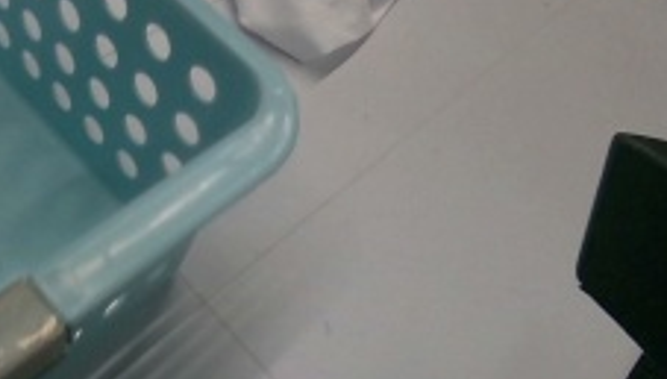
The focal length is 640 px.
what is distance between the surface at x=362, y=245 and the surface at x=22, y=257
(in cm) Roughly is fine. Write numbers in words. -> Eleven centimetres.
So is the surface at x=362, y=245 further from the camera than 40 centimetres, would you say? -> Nope.
Guess how far the surface at x=553, y=24 is from the lens. (in cm) Roughly is fine. Write numbers in words. -> Thirty-two centimetres.
depth of the surface at x=22, y=257
(in cm) Roughly is fine. Write numbers in words. -> Seventeen centimetres.
How far is the surface at x=592, y=168 from where the picture was taken? (in cm) Roughly is fine. Write numbers in words. -> Twenty-eight centimetres.
Straight-line distance, the surface at x=553, y=24 to the surface at x=24, y=63? (in cm) Roughly is fine. Write numbers in words. -> Twenty-four centimetres.
what depth is the surface at x=24, y=63 at
(in cm) Roughly is fine. Write numbers in words. -> Eighteen centimetres.
The surface at x=621, y=95 is how far from the camera? (in cm) Roughly is fine. Write numbers in words. -> Thirty-one centimetres.
